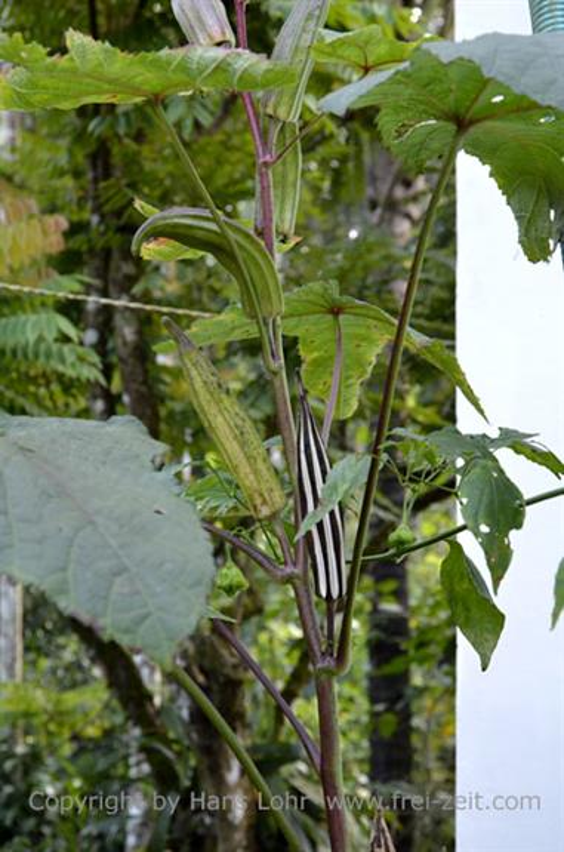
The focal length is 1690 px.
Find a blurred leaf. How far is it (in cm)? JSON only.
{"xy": [471, 603], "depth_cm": 116.8}
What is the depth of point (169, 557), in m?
0.88
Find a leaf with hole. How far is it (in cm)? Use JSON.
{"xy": [492, 511], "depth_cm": 106.3}
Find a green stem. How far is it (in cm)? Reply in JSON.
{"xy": [387, 405], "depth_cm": 107.5}
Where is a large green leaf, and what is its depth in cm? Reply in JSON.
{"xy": [321, 341], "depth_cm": 130.1}
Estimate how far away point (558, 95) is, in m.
0.97
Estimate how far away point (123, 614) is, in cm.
84.7
